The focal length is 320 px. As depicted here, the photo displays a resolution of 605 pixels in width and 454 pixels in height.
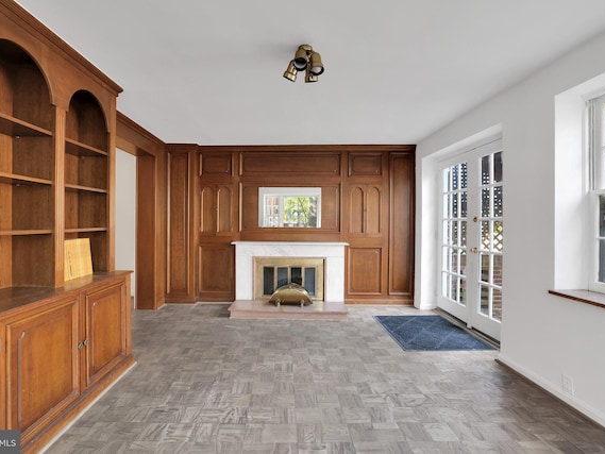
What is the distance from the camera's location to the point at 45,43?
2071 mm

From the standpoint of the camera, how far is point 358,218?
5.44 meters

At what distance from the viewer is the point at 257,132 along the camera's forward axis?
452 centimetres

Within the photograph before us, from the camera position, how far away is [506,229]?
10.3 ft

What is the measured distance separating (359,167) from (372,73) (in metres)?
2.76

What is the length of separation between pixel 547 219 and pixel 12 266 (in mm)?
4039

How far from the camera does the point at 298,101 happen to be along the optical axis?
3314 mm

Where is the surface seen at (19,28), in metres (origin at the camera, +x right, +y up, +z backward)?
(-1.71, 1.20, -1.88)

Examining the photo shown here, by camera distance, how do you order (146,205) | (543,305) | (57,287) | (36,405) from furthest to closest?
(146,205) → (543,305) → (57,287) → (36,405)

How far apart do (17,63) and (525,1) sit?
324 centimetres

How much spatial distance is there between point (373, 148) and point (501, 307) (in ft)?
9.68

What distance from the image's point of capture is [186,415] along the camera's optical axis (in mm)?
2225

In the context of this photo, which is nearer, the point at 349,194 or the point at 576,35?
the point at 576,35

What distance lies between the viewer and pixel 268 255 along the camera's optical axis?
5.19m

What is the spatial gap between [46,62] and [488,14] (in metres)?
2.82

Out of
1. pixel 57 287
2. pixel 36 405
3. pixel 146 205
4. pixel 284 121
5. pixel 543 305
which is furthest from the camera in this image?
pixel 146 205

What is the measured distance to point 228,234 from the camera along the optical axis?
537 cm

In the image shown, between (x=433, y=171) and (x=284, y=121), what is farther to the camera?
(x=433, y=171)

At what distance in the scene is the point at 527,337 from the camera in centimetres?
289

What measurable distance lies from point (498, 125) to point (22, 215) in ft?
13.7

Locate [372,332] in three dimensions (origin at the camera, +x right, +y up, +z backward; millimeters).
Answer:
(870, -1314, -4091)

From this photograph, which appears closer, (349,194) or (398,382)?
(398,382)

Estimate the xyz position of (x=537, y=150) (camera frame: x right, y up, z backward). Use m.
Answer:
(1.95, 0.64, -2.80)
